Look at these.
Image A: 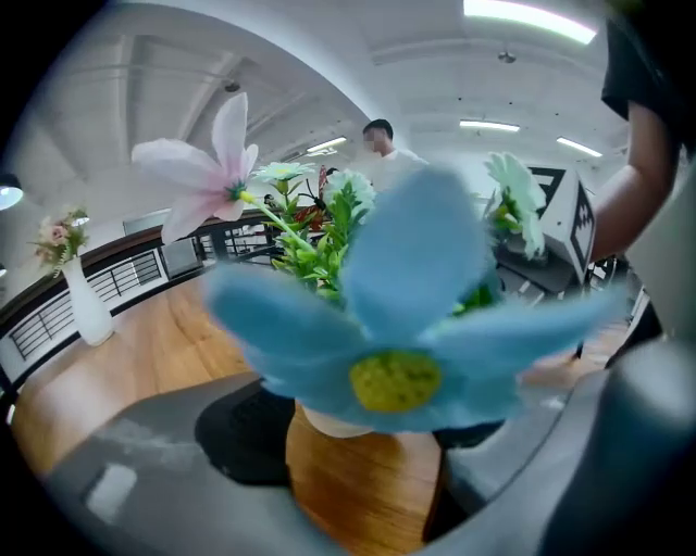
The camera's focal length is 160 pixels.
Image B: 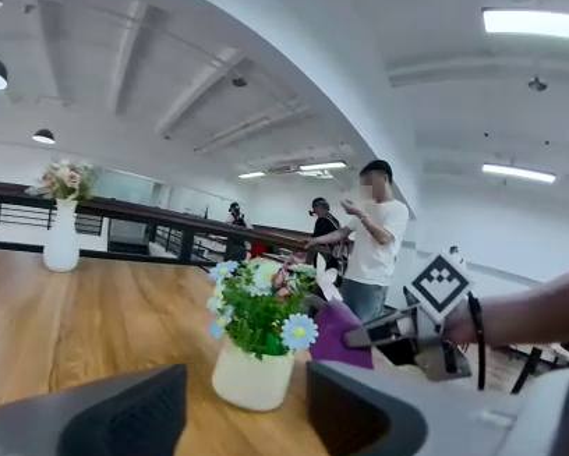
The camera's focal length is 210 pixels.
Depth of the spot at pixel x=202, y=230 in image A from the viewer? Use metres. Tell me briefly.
Around 0.535 meters.
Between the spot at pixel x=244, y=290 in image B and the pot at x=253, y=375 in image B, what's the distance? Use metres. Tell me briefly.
Approximately 0.100 meters.
